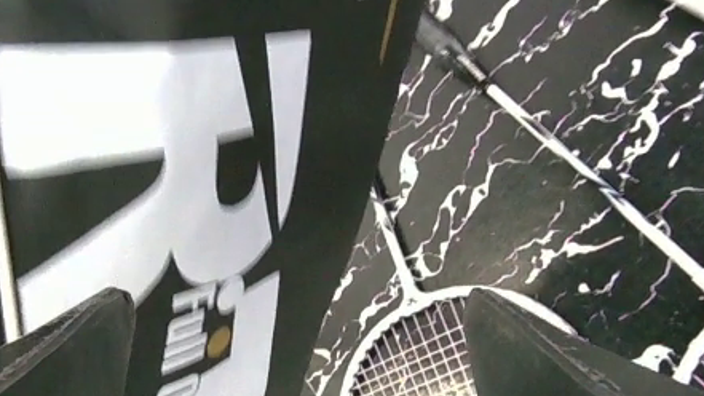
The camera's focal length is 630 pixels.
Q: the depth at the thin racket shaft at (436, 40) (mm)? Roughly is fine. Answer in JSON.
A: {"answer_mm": 501}
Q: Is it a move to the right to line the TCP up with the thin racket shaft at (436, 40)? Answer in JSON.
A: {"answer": true}
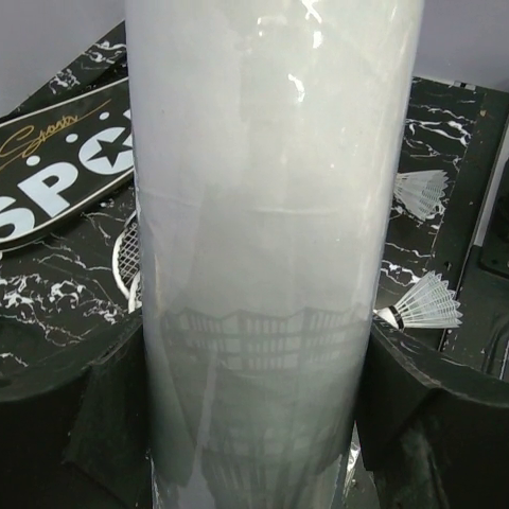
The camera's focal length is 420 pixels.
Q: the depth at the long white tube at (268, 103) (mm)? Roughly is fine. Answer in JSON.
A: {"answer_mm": 74}
